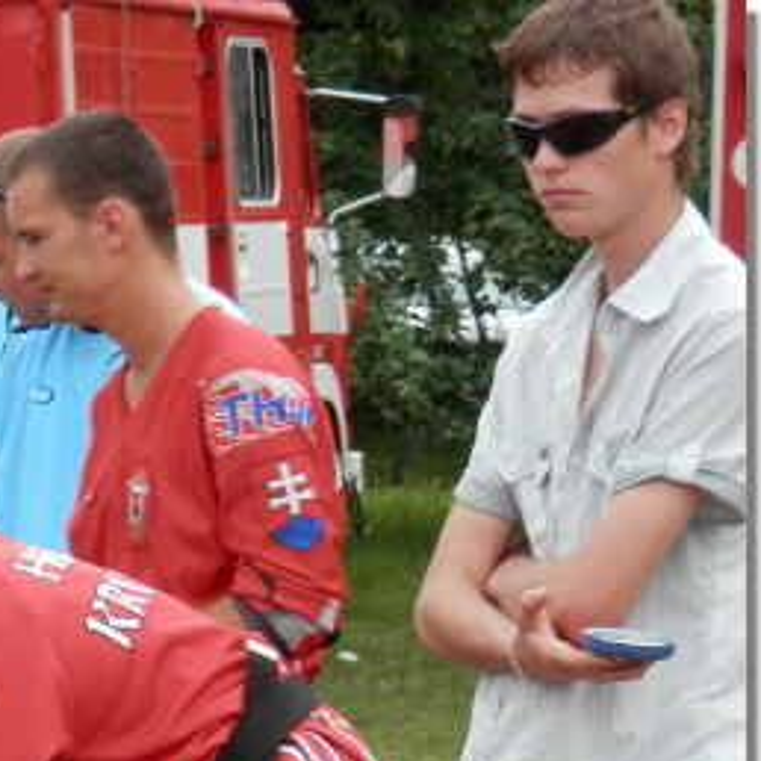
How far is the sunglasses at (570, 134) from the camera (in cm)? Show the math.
Edge pixels: (506, 119), (656, 106)
True size ≈ 15.8 cm
Apparent size = √((656 − 506)² + (119 − 106)²) = 151 px
Focal length ≈ 6750 px
Depth = focal length × true size ÷ apparent size = 6750 × 15.8 ÷ 151 = 706.3 cm
